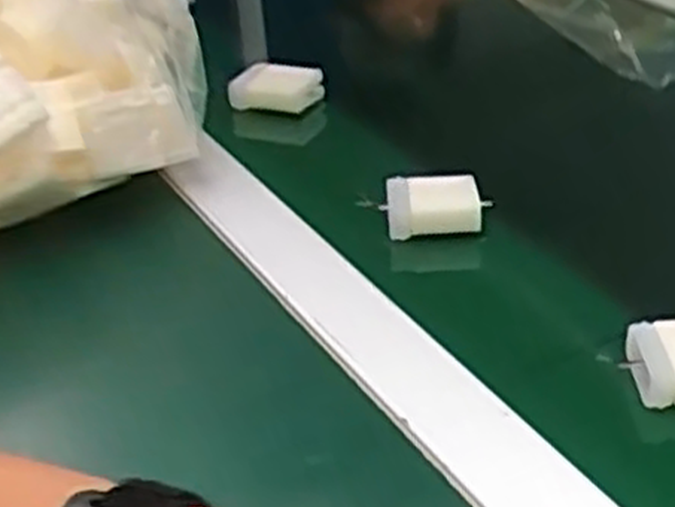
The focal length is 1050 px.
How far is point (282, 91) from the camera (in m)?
0.673
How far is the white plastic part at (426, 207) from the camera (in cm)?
55.4
